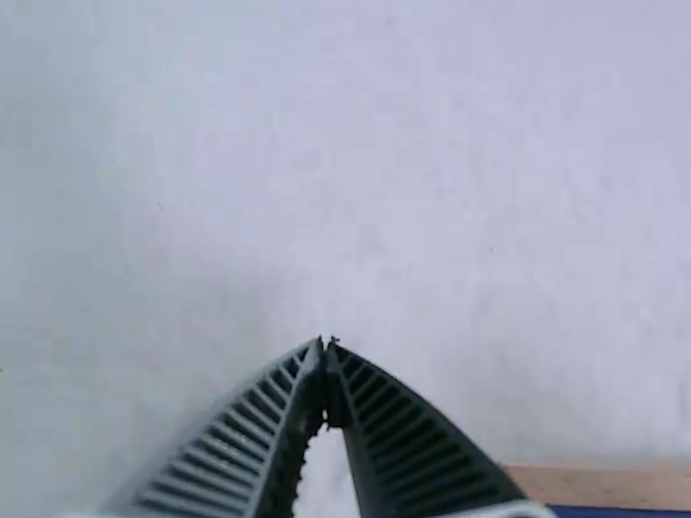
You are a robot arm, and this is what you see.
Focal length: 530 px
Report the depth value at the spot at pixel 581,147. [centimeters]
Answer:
It's 17.2cm away.
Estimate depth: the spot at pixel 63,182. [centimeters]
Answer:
Roughly 16.6cm.
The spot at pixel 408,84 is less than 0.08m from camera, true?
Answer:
nope
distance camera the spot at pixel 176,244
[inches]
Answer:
Maybe 6.4in.
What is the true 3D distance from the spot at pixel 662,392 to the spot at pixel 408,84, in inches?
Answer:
Straight line: 4.8in.
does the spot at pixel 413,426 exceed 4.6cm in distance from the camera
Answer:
yep
